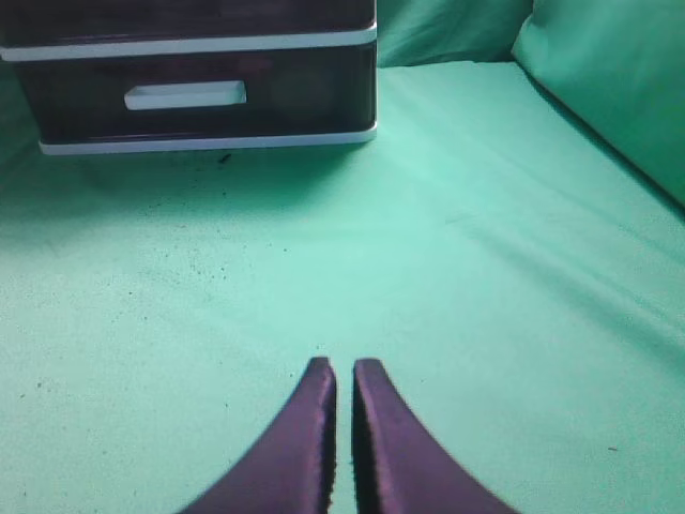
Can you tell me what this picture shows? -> A robot gripper points out over a mostly empty green surface, with a dark drawer unit at the top left.
What distance separates the surface at (x=607, y=185) from the camera? Tell me briefly. -> 41.3 cm from the camera.
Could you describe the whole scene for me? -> A green, slightly speckled surface fills most of the view, with more green material rising along the right side and at the back. At the top left is a dark drawer unit with pale trim and a light handle. Two dark gripper fingers reach in from the bottom edge.
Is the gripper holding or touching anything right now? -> No, the gripper doesn't appear to be holding anything.
Estimate depth: the surface at (x=590, y=25). Answer in a sentence. -> The camera is 47.6 cm from the surface at (x=590, y=25).
If I drew a straight line from the lowest drawer at pixel (x=194, y=97) to the surface at (x=550, y=238), how long would it be? Tell me briefly. -> Estimated: 31.2 cm.
